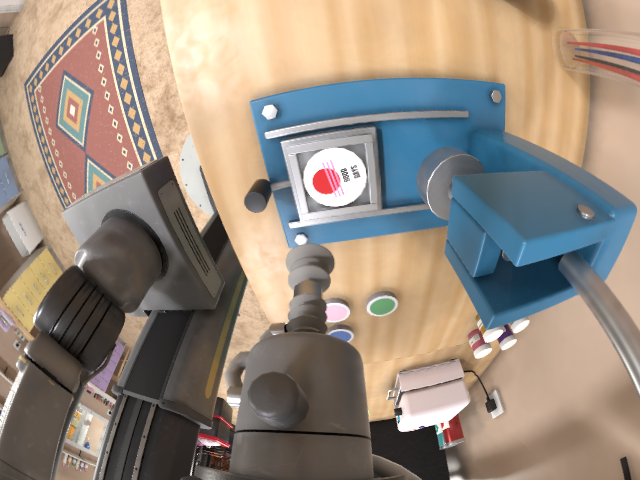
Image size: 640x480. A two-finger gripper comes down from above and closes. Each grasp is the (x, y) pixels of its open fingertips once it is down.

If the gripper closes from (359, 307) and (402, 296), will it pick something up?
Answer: Yes

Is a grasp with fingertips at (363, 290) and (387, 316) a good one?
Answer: Yes

